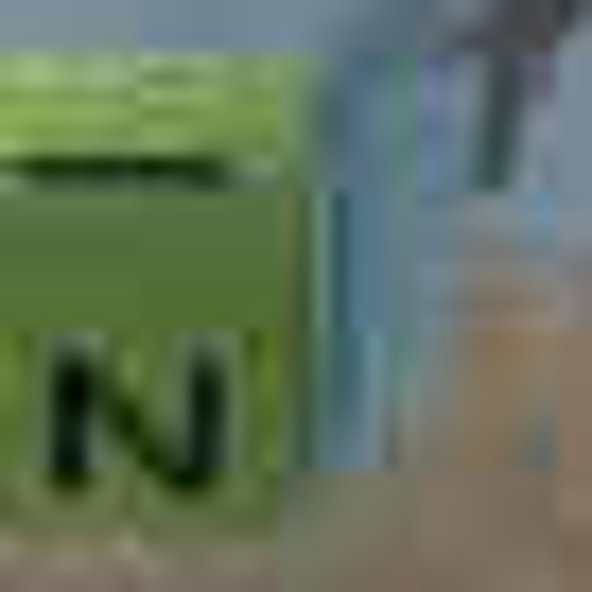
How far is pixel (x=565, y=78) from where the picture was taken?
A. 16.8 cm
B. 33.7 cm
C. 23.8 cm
B. 33.7 cm
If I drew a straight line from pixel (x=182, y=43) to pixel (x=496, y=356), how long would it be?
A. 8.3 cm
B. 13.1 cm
A. 8.3 cm
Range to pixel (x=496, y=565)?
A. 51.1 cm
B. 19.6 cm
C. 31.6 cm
C. 31.6 cm
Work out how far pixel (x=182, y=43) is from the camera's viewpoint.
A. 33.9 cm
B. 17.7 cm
A. 33.9 cm
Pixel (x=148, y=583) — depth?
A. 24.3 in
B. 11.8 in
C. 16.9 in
B. 11.8 in
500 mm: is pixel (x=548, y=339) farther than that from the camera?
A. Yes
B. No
B. No
